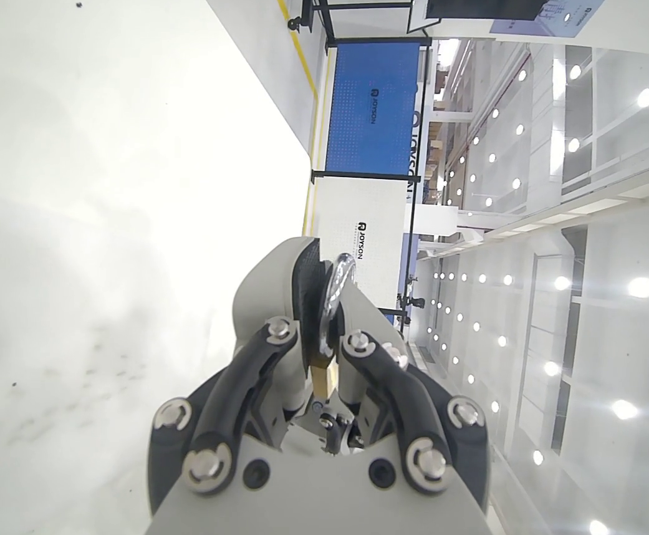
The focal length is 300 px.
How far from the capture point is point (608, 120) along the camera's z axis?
3.45 m

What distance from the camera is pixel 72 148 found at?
174 millimetres

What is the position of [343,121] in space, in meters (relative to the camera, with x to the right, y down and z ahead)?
(0.211, -1.588, 3.232)

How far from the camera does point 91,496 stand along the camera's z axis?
21.9cm

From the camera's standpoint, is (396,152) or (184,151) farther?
(396,152)

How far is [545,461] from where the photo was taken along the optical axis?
14.664ft

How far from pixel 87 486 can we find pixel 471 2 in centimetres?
299.2

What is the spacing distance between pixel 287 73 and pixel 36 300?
2.64 m

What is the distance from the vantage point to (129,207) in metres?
0.22

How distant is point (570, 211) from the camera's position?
3932 millimetres

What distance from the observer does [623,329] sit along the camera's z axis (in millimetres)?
3451

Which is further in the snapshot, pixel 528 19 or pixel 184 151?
pixel 528 19

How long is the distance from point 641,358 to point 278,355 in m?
5.04

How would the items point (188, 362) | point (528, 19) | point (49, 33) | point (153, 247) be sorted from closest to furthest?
point (49, 33), point (153, 247), point (188, 362), point (528, 19)

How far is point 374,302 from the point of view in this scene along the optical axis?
10.422 feet

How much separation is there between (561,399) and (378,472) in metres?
5.97

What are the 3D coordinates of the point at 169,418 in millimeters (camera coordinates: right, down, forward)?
(-38, 37, 71)

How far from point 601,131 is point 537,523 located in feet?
19.20

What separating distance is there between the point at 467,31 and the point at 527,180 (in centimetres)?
288.6

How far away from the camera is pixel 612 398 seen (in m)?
3.54

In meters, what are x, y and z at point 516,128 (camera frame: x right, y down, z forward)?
(3.266, -2.370, 4.902)

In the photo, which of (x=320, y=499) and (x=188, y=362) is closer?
(x=320, y=499)

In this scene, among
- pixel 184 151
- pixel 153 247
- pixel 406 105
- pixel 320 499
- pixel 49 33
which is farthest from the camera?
pixel 406 105
